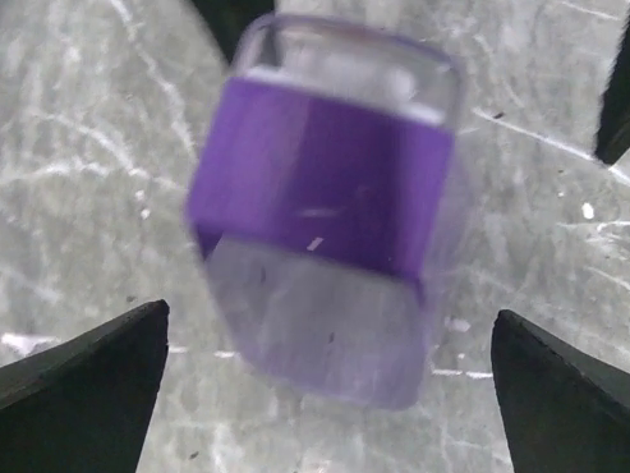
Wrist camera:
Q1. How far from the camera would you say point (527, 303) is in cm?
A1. 26.5

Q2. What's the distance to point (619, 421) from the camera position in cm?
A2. 7.4

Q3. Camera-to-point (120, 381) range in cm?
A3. 11.9

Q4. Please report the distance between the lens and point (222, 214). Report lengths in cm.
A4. 8.4

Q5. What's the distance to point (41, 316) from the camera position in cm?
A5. 29.3

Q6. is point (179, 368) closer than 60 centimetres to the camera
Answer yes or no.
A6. yes

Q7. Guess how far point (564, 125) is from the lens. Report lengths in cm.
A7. 27.8

